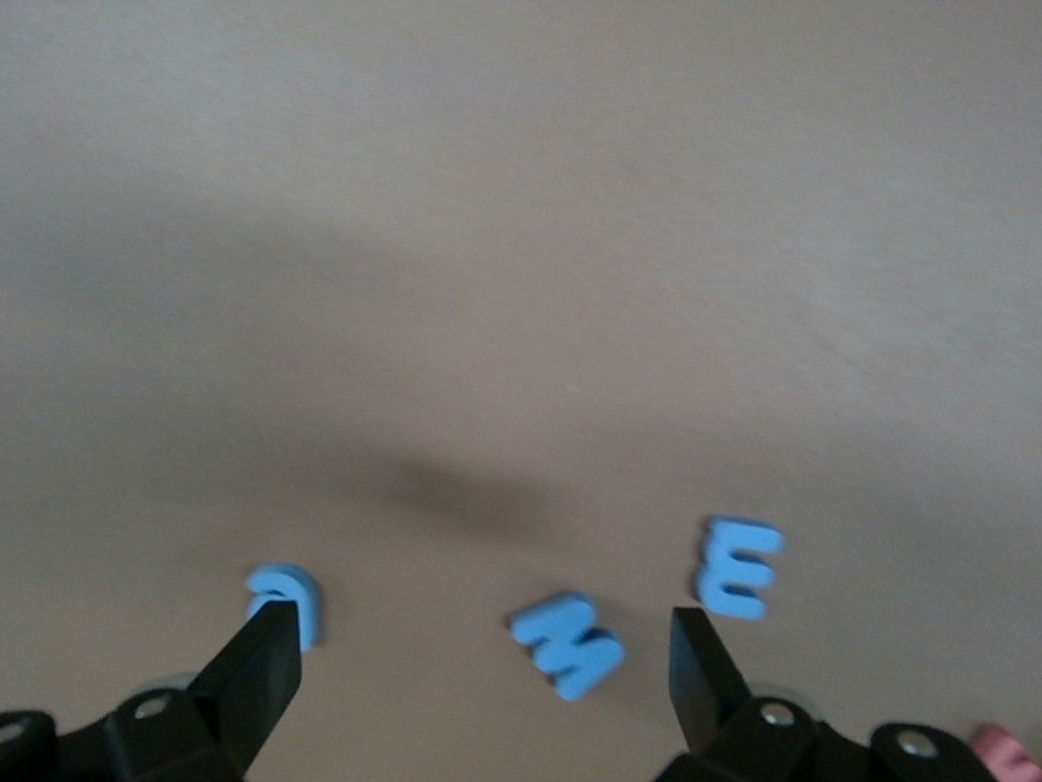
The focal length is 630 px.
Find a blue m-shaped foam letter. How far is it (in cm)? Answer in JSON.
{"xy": [573, 652], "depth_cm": 24.1}
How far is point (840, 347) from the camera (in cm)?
22.2
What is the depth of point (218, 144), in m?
0.214
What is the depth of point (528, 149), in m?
0.212
